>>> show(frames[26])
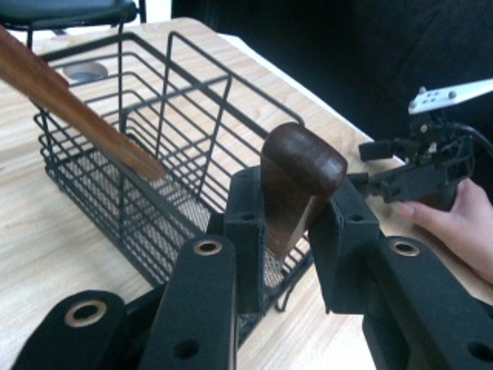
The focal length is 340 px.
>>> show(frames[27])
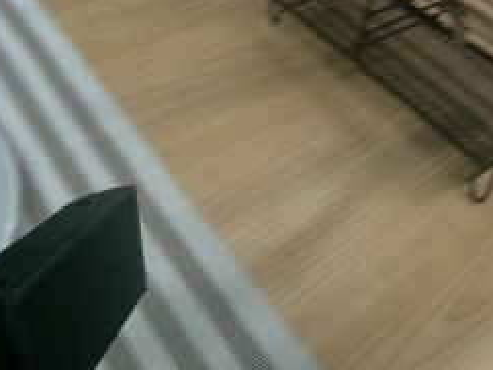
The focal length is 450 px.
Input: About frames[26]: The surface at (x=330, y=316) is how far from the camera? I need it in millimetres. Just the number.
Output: 277
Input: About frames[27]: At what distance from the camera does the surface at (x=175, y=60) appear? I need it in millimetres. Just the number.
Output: 314
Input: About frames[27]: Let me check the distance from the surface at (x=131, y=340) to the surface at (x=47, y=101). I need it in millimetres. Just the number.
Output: 165
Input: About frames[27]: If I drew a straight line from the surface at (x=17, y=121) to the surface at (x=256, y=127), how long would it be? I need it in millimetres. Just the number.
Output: 140
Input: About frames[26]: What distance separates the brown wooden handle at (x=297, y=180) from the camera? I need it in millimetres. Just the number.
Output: 81
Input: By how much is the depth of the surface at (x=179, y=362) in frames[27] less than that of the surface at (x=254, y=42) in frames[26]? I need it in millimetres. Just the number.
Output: 1316
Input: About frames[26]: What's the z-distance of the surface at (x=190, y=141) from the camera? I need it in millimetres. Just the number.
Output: 359
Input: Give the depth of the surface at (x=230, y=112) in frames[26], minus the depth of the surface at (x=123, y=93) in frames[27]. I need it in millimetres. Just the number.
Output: -82
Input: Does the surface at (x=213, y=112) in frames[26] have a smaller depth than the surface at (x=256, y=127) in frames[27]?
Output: no
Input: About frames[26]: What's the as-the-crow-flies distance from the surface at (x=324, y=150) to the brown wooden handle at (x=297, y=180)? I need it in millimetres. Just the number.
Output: 10
